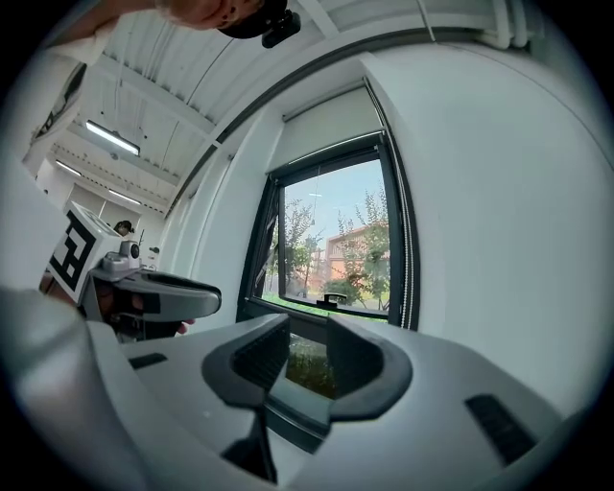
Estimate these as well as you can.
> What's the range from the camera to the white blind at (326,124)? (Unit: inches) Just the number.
28.9
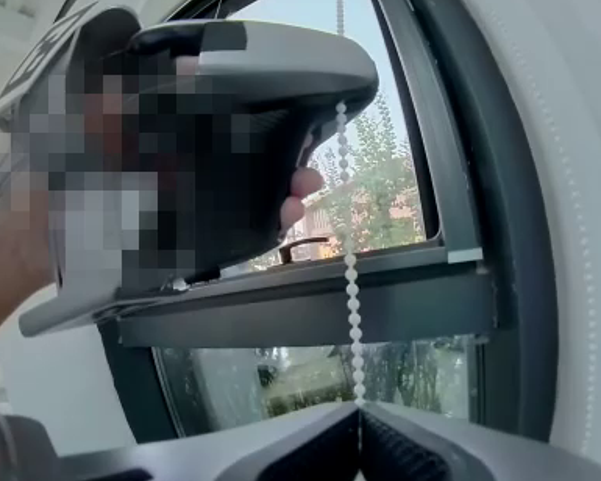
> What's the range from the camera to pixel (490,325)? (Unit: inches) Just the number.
6.7
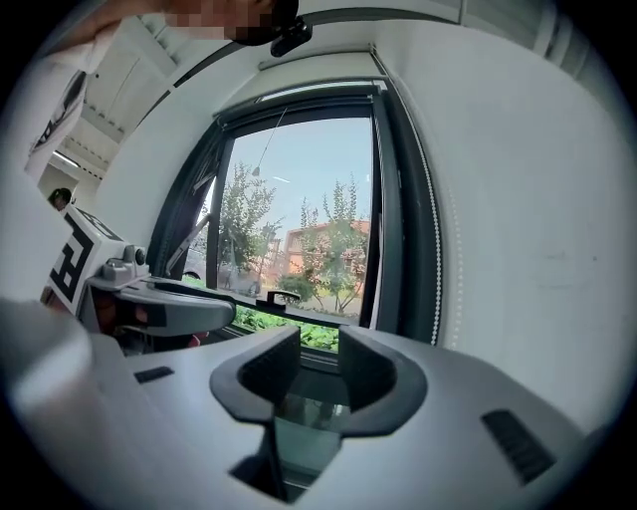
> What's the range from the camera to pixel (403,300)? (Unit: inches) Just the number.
8.4
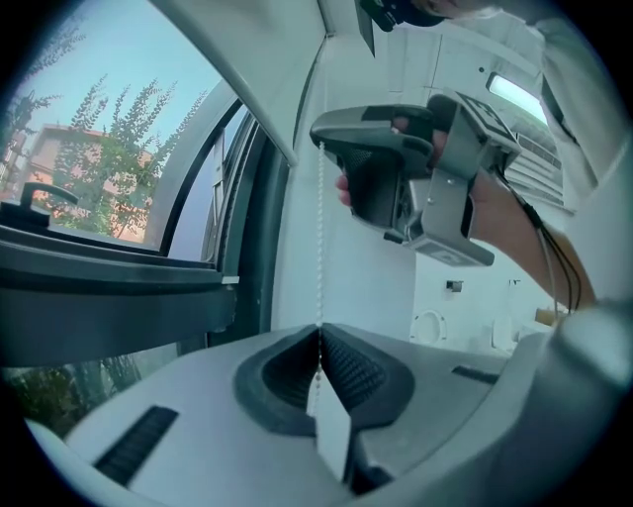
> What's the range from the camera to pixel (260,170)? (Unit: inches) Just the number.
10.0
